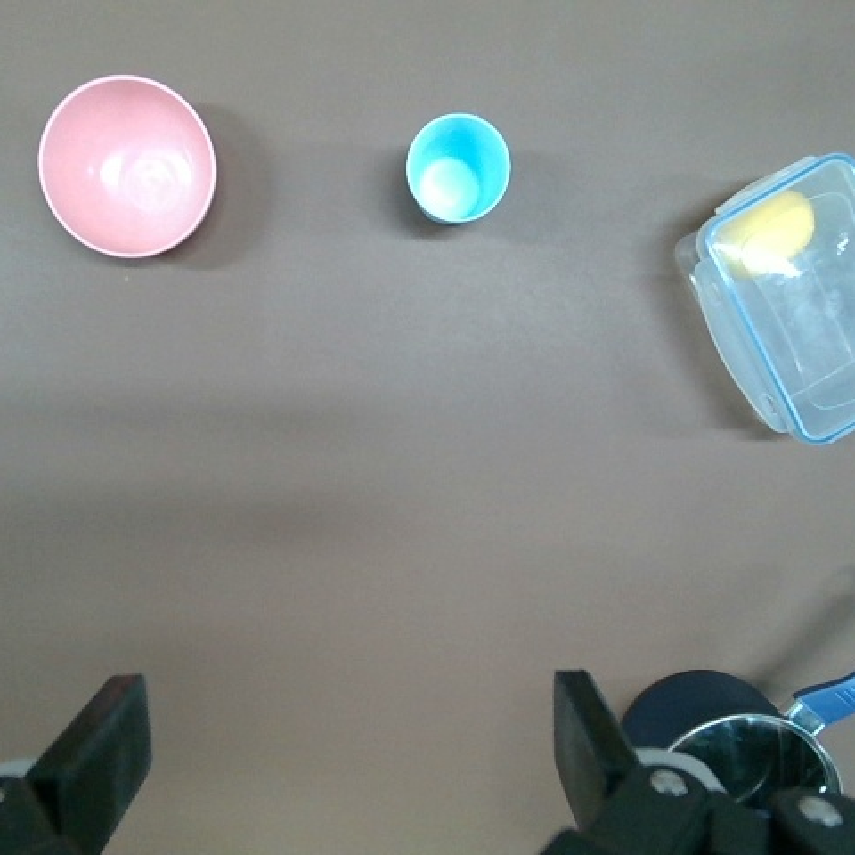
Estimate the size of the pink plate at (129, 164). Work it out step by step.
Physical span ≈ 13.8 cm
Edges: (127, 75), (127, 257)
Span in pixels = 257 − 75 = 182 px
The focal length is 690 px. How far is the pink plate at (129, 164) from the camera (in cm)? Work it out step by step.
Depth = focal length × physical span ÷ span in pixels = 690 × 13.8 ÷ 182 = 52.3 cm
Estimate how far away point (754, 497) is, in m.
0.626
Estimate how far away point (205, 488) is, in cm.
62.1
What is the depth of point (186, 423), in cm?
61.2
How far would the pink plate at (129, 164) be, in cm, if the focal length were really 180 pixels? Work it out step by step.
Depth = focal length × physical span ÷ span in pixels = 180 × 13.8 ÷ 182 = 13.6 cm
